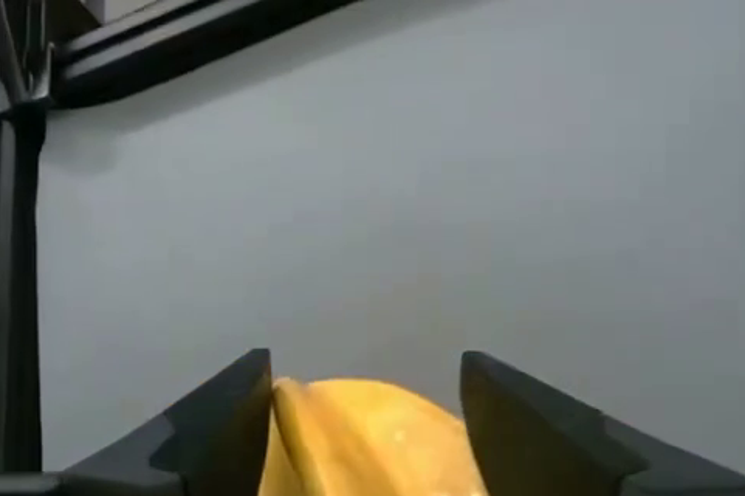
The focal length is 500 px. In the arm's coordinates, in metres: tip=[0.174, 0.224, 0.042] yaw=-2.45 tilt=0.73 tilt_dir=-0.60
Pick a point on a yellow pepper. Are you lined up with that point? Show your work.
Yellow pepper: pixel (363, 464)
Where the gripper would land if it went straight down: (375, 379)
Gap right in the picture: about 0.000 m
Gap up in the picture: about -0.019 m
Picture right, in the arm's axes = (cos(yaw), sin(yaw)) = (cos(-2.45), sin(-2.45)) = (-0.770, -0.638)
Picture up, in the arm's axes = (-sin(yaw), cos(yaw)) = (0.638, -0.770)
Move = gap right * picture right + gap up * picture up = 0.000 * (-0.770, -0.638) + (-0.019) * (0.638, -0.770) = (-0.012, 0.015) m
Target = tip + move = (0.174, 0.224) + (-0.012, 0.015) = (0.162, 0.239) m
Length of the move = sqrt((-0.012)^2 + 0.015^2) = 0.019 m
Lined up (within 0.02 m)? 0.019 < 0.02, so yes
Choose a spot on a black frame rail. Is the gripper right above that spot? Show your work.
Black frame rail: pixel (6, 279)
Where the gripper would land if it went straight down: (375, 379)
Gap right in the picture: about -0.139 m
Gap up in the picture: about 0.046 m
Picture right, in the arm's axes = (cos(yaw), sin(yaw)) = (cos(-2.45), sin(-2.45)) = (-0.770, -0.638)
Picture up, in the arm's axes = (-sin(yaw), cos(yaw)) = (0.638, -0.770)
Move = gap right * picture right + gap up * picture up = -0.139 * (-0.770, -0.638) + 0.046 * (0.638, -0.770) = (0.136, 0.053) m
Target = tip + move = (0.174, 0.224) + (0.136, 0.053) = (0.310, 0.277) m
Length of the move = sqrt(0.136^2 + 0.053^2) = 0.146 m
Lined up (within 0.02 m)? 0.146 >= 0.02, so no
